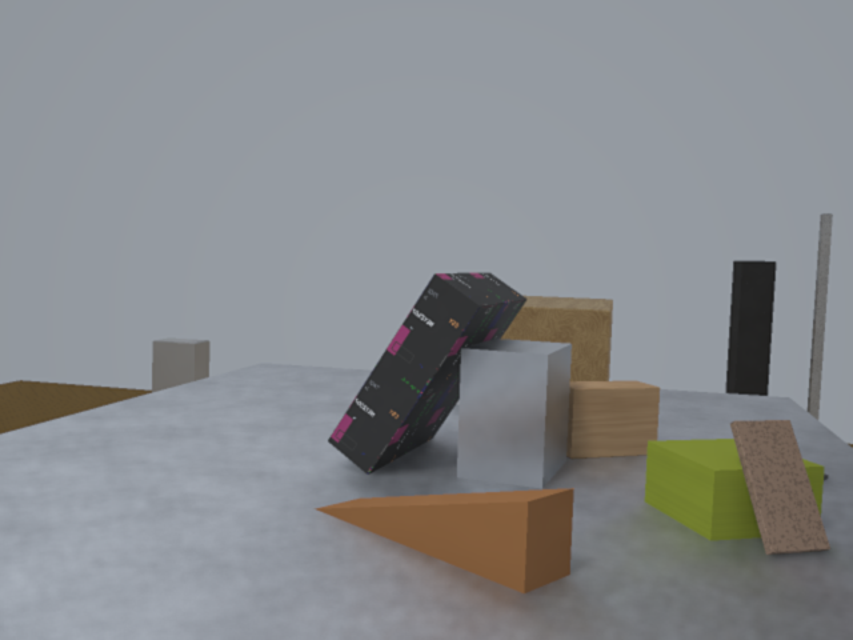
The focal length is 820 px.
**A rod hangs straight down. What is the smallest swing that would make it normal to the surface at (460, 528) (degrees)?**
90

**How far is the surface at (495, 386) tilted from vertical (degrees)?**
0

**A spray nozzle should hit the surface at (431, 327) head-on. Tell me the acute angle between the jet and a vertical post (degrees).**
90

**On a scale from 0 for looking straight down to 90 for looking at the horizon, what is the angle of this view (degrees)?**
86

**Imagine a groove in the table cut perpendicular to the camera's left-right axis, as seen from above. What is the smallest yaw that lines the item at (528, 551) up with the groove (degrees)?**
44

